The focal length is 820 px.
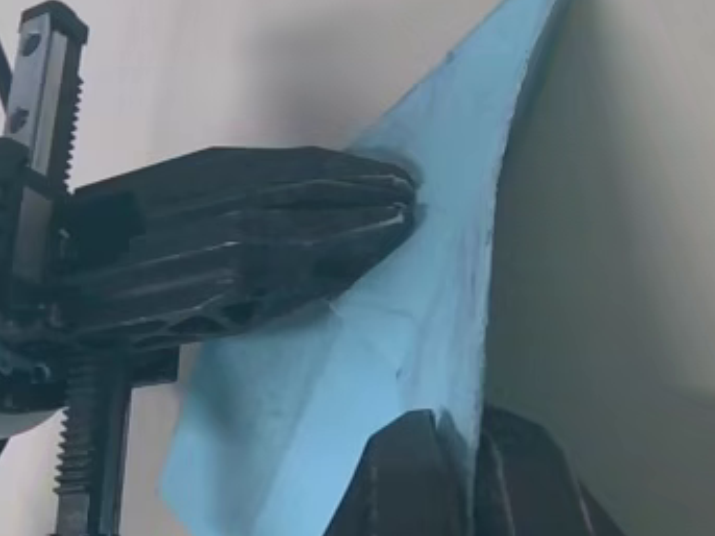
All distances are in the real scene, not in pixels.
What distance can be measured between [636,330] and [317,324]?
7.3 cm

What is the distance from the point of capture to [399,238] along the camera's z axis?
14.0 centimetres

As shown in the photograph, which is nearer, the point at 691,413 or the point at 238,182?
the point at 691,413

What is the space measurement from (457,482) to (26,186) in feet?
0.37

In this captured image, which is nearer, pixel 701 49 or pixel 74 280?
pixel 701 49

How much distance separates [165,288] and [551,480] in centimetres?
9.3

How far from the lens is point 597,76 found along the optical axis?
113mm

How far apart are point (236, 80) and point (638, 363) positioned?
15.8cm

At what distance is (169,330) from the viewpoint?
15.6 cm

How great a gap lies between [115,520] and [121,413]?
0.072ft

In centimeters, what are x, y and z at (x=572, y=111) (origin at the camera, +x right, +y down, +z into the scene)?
(3.0, -2.2, 11.6)

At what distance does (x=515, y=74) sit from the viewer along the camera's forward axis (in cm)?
12.1

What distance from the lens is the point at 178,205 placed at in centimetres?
14.9

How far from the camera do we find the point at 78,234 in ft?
0.53

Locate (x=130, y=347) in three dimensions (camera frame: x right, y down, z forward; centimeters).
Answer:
(-4.6, 1.6, 16.8)

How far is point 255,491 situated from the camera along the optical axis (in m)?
0.17

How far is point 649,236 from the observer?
10.2 cm

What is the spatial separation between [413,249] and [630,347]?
1.82 inches

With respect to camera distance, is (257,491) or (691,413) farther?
(257,491)

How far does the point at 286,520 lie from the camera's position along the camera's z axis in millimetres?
163

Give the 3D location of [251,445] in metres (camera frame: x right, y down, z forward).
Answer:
(-0.023, 0.039, 0.178)
